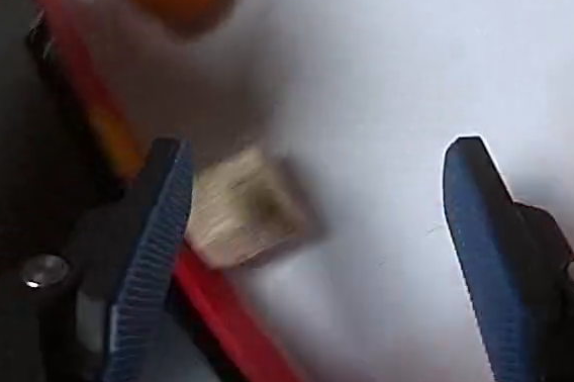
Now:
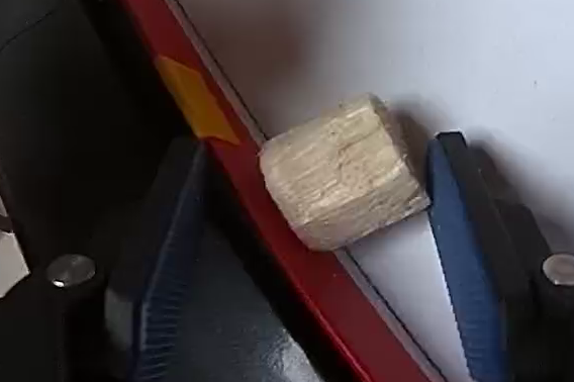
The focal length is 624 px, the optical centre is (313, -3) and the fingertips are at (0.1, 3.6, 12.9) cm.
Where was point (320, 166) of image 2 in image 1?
[217, 200]
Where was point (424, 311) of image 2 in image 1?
[296, 322]
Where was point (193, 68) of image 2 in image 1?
[118, 120]
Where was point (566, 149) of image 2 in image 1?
[408, 193]
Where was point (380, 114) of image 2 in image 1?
[266, 160]
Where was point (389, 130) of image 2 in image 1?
[273, 172]
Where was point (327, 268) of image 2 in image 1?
[222, 285]
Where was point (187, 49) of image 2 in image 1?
[114, 104]
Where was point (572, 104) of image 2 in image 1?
[419, 156]
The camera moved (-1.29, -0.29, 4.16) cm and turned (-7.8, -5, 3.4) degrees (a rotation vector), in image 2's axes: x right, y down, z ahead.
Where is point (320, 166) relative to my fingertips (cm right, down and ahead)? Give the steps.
In image 1: (217, 200)
Lens distortion: too large to triangulate
Depth ≈ 11.1 cm
Right of the camera = (x − centre x) × depth ÷ focal length = (320 − 313) × 11.1 ÷ 624 = 0.1 cm
Down from the camera = (y − centre y) × depth ÷ focal length = (166 − (-3)) × 11.1 ÷ 624 = 3.0 cm
From the fingertips = (right, down, depth) − fingertips = (0.1, 3.0, 11.1) − (0.1, 3.6, 12.9) = (0.0, -0.6, -1.8) cm
Between the fingers? maybe
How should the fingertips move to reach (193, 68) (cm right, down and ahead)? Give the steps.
In image 1: (118, 120)
Lens distortion: too large to triangulate
Depth ≈ 14.5 cm
Right of the camera = (x − centre x) × depth ÷ focal length = (193 − 313) × 14.5 ÷ 624 = -2.8 cm
Down from the camera = (y − centre y) × depth ÷ focal length = (68 − (-3)) × 14.5 ÷ 624 = 1.6 cm
From the fingertips = (right, down, depth) − fingertips = (-2.8, 1.6, 14.5) − (0.1, 3.6, 12.9) = (-2.9, -2.0, 1.6) cm
Between the fingers? no
